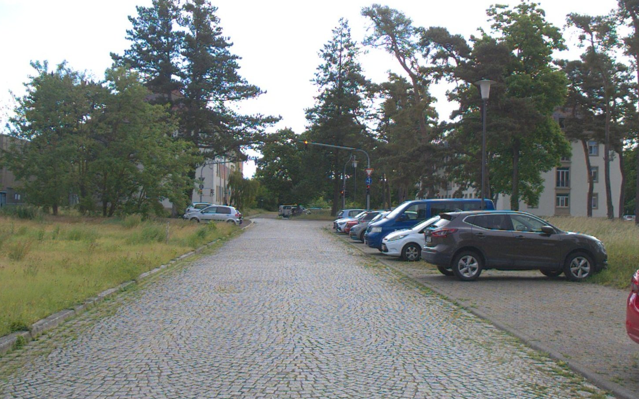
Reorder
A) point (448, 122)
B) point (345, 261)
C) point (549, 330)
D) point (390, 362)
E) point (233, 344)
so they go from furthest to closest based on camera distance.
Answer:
point (448, 122) → point (345, 261) → point (549, 330) → point (233, 344) → point (390, 362)

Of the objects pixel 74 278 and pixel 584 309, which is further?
pixel 74 278

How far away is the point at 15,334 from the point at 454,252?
10.7 meters

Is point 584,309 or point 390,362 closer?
point 390,362

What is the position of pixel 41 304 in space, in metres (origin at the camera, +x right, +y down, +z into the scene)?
(-3.93, 1.42, 9.91)

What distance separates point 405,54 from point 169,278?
55486 millimetres

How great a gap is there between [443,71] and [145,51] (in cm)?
3039

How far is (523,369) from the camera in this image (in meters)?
7.21

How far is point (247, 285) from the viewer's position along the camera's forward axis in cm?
1399

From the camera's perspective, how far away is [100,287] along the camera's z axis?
40.5 feet

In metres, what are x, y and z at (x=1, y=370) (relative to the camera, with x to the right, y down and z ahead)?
(-3.17, 1.63, 6.98)

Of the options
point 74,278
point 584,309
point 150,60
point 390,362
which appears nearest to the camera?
point 390,362

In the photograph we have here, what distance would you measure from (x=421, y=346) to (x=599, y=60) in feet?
232

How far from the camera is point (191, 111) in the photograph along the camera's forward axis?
66.5 meters

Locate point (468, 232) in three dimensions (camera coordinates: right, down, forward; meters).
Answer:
(3.45, 0.73, 16.43)

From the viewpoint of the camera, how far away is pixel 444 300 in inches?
511

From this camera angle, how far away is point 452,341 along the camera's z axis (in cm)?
841

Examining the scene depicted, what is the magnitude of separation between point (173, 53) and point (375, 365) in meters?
62.1

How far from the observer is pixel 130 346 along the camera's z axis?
777 centimetres

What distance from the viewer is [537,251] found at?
54.3ft

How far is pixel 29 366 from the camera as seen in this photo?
6.91m

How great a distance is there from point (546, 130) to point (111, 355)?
55518 millimetres

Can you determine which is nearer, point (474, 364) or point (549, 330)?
point (474, 364)
